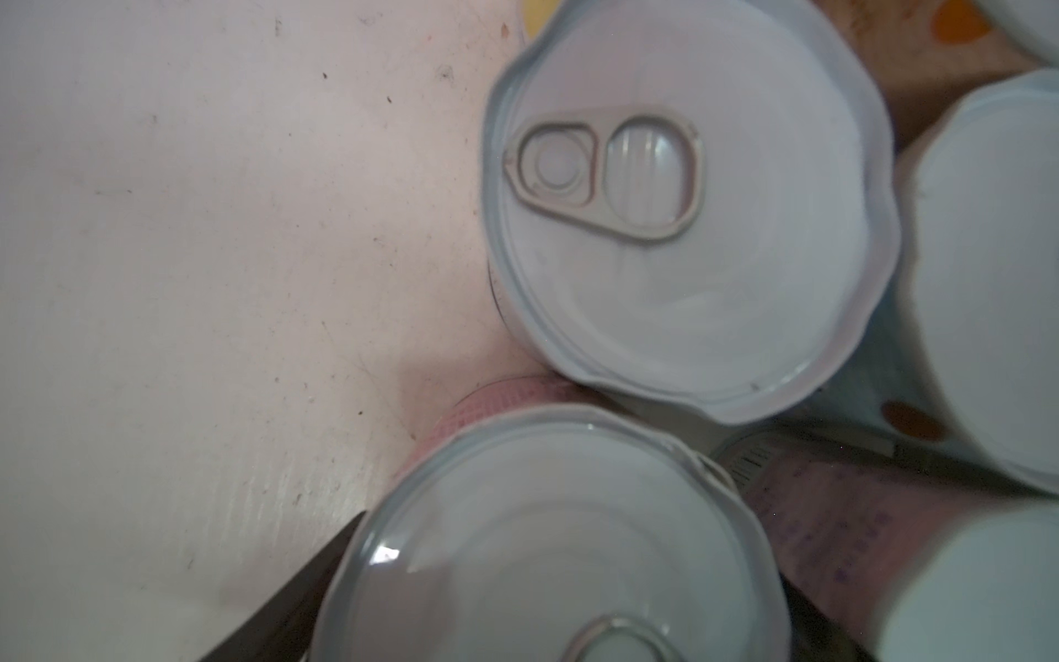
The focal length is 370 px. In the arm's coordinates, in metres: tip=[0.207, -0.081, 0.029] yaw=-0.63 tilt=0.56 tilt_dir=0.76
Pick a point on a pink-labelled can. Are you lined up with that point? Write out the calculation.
Pink-labelled can: pixel (921, 559)
Spot straight below the gripper: (521, 502)
Gap right in the image ≈ 0.064 m
Gap up in the image ≈ 0.009 m (as if seen from straight overhead; perspective puts the point's pixel below the landing spot)
Image right, in the arm's axes = (cos(yaw), sin(yaw)) = (cos(-0.63), sin(-0.63)) = (0.808, -0.589)
Image up, in the arm's axes = (-sin(yaw), cos(yaw)) = (0.589, 0.808)
Move = gap right × image right + gap up × image up = 0.064 × (0.808, -0.589) + 0.009 × (0.589, 0.808) = (0.057, -0.030) m
Goal = tip + move = (0.207, -0.081) + (0.057, -0.030) = (0.264, -0.111) m
Length of the move = √(0.057² + (-0.030)²) = 0.064 m
Lined up (within 0.02 m)? 0.064 ≥ 0.02, so no
